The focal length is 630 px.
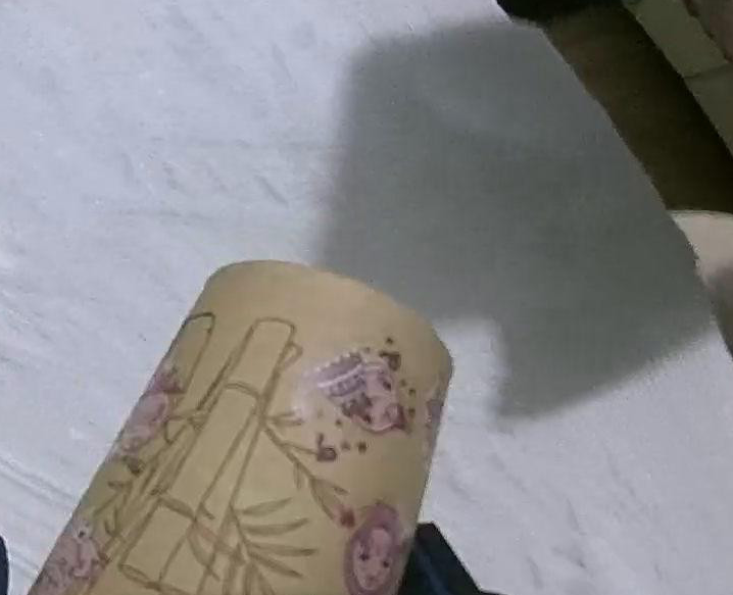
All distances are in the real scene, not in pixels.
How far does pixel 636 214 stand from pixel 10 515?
22.6 centimetres

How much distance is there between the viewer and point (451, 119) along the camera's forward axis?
7.48 inches

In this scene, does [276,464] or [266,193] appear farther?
[266,193]

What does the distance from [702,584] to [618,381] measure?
0.191 feet

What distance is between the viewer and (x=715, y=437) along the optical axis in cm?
14.5

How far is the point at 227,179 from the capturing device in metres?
0.20

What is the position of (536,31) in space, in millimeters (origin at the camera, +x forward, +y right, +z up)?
(193, 62, 89)

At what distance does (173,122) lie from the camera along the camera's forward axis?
21.7 cm

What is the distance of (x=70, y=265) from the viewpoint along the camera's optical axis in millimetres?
209

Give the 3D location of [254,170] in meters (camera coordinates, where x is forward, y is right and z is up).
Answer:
(0.201, -0.035, 0.042)

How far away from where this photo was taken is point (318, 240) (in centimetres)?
18.8

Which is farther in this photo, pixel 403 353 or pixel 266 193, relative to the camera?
pixel 266 193

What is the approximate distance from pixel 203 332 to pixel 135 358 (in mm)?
101

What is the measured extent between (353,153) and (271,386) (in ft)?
0.38

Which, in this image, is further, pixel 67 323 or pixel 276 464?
pixel 67 323

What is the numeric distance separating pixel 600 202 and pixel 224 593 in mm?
145

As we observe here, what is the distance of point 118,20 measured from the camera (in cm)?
24.5

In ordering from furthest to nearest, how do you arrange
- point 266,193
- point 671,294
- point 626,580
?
point 266,193 > point 671,294 > point 626,580

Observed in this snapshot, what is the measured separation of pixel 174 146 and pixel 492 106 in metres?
0.11

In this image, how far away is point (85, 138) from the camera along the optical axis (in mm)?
227

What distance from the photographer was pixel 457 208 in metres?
0.18

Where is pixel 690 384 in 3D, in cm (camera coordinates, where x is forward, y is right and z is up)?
(15.1, 8.8, -2.0)

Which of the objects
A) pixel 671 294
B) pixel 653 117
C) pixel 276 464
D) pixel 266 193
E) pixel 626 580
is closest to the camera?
pixel 276 464
